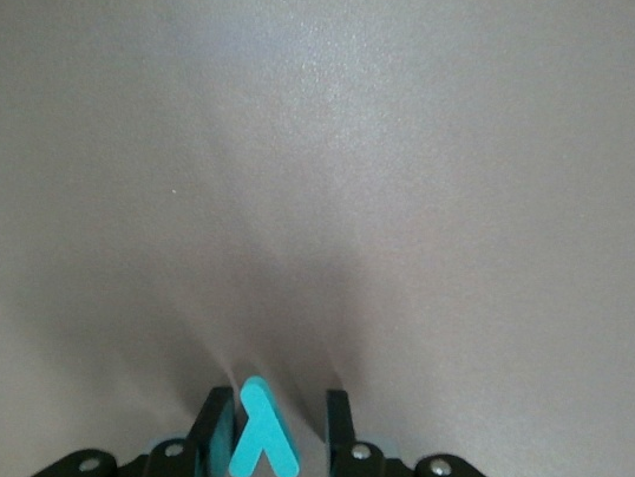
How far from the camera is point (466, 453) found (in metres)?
0.156

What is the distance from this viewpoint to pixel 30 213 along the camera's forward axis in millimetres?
155

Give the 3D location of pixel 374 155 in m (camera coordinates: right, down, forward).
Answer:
(0.019, -0.028, 0.155)

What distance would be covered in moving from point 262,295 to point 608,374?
0.402ft

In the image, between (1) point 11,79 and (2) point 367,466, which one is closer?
(2) point 367,466

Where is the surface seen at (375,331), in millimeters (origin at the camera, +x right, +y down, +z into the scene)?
(20, 32, 156)

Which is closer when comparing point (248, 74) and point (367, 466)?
point (367, 466)

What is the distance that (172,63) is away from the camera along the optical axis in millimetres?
154

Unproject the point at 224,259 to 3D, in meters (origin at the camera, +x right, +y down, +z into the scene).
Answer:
(-0.032, 0.007, 0.155)

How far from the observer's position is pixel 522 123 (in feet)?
0.509

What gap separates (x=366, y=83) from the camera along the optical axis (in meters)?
0.155

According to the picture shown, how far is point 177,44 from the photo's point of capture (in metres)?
0.154

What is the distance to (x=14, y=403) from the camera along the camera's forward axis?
0.510ft

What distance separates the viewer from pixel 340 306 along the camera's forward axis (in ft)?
0.510

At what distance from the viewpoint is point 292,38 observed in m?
0.154

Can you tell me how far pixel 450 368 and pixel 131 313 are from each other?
0.365 feet

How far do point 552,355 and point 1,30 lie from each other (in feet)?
0.715

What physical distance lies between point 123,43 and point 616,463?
0.731 feet

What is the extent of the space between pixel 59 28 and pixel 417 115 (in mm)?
124

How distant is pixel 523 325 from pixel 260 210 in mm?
98
